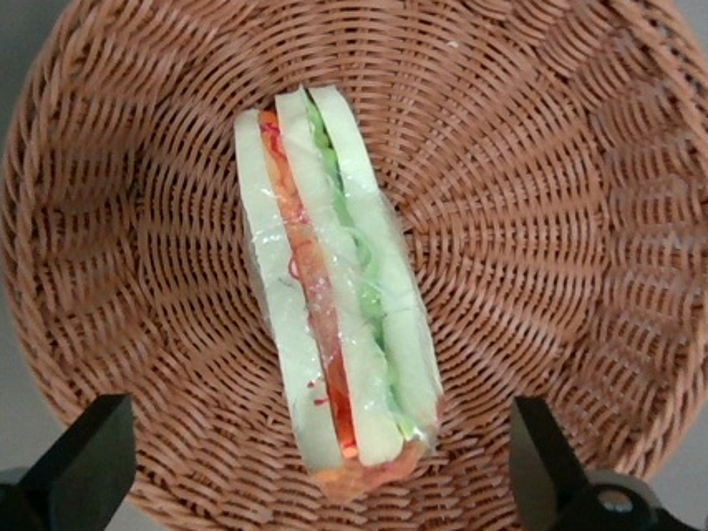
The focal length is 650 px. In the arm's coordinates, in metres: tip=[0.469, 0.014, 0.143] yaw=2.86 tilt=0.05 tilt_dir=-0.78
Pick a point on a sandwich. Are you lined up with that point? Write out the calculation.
Sandwich: at (342, 304)
Spot straight below the gripper: (339, 356)
Error right in the image ≈ -0.001 m
Error up in the image ≈ 0.013 m
Image right, in the arm's axes = (cos(yaw), sin(yaw)) = (cos(2.86), sin(2.86)) = (-0.961, 0.278)
Image up, in the arm's axes = (-sin(yaw), cos(yaw)) = (-0.278, -0.961)
Move = error right · image right + error up · image up = -0.001 · (-0.961, 0.278) + 0.013 · (-0.278, -0.961) = (-0.003, -0.013) m
Goal = tip + move = (0.469, 0.014) + (-0.003, -0.013) = (0.466, 0.001) m
Distance to move = √((-0.003)² + (-0.013)²) = 0.013 m
Lined up (within 0.02 m)? 0.013 < 0.02, so yes
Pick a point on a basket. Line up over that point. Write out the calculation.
Basket: at (529, 88)
Spot straight below the gripper: (339, 356)
Error right in the image ≈ 0.075 m
Error up in the image ≈ 0.083 m
Image right, in the arm's axes = (cos(yaw), sin(yaw)) = (cos(2.86), sin(2.86)) = (-0.961, 0.278)
Image up, in the arm's axes = (-sin(yaw), cos(yaw)) = (-0.278, -0.961)
Move = error right · image right + error up · image up = 0.075 · (-0.961, 0.278) + 0.083 · (-0.278, -0.961) = (-0.095, -0.059) m
Goal = tip + move = (0.469, 0.014) + (-0.095, -0.059) = (0.374, -0.045) m
Distance to move = √((-0.095)² + (-0.059)²) = 0.112 m
Lined up already (within 0.02 m)? 0.112 ≥ 0.02, so no
